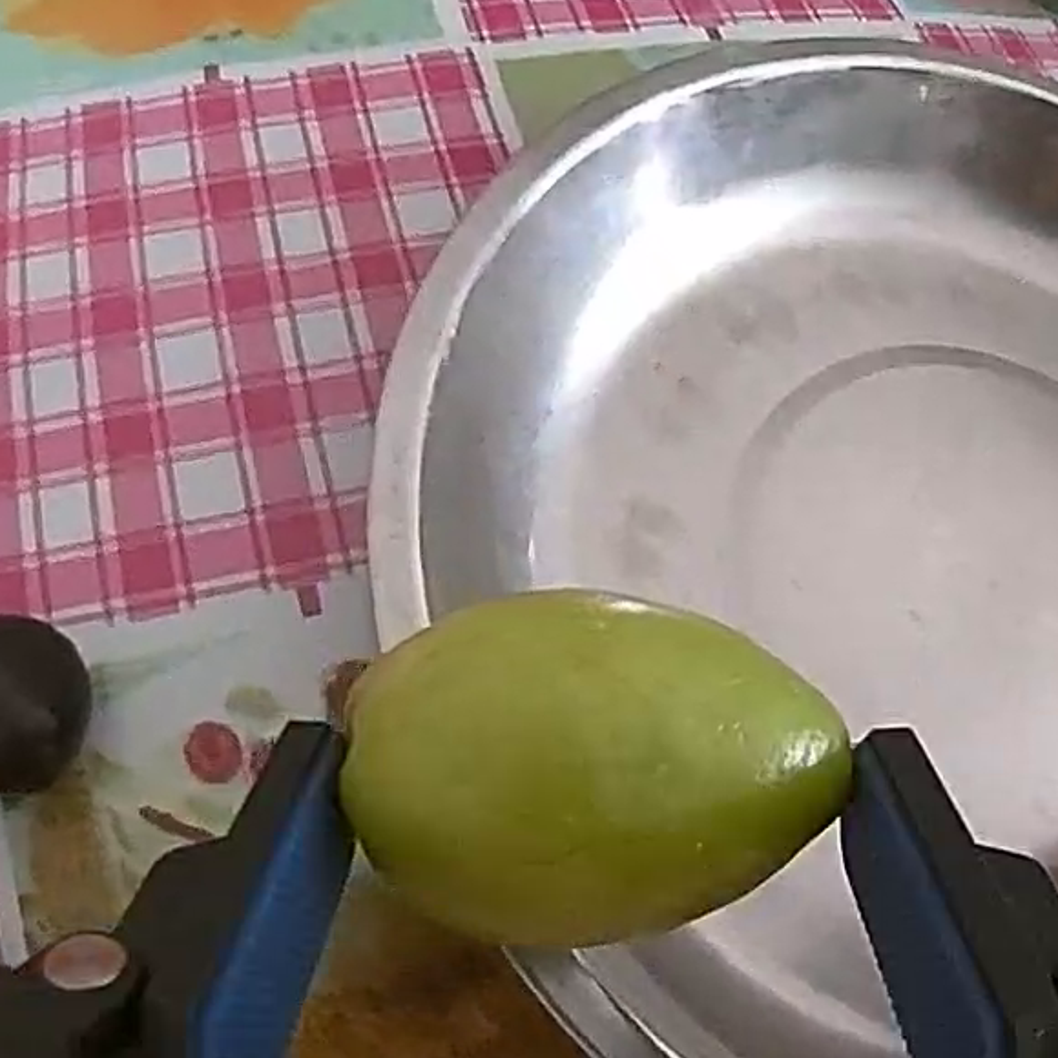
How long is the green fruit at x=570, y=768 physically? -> About 5.1 cm
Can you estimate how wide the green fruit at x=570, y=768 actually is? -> About 3.6 cm
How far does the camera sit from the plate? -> About 22.7 cm
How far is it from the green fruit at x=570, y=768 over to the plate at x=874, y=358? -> About 14.8 cm
